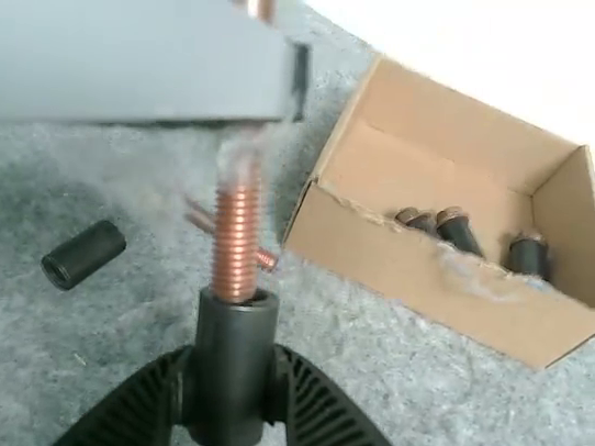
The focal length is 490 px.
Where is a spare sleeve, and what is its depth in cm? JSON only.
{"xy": [83, 253], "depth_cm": 21.7}
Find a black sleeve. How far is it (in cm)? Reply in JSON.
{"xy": [232, 329], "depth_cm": 11.2}
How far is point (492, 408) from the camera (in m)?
0.232
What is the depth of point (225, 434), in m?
0.116
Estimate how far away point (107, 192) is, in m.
0.258
